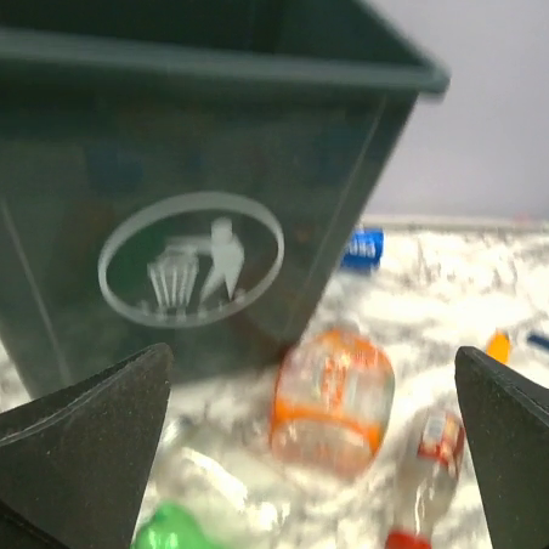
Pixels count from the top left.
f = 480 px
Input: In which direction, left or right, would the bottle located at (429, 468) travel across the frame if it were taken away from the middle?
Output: Right.
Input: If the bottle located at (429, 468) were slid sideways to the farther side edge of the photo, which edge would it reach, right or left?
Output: Left.
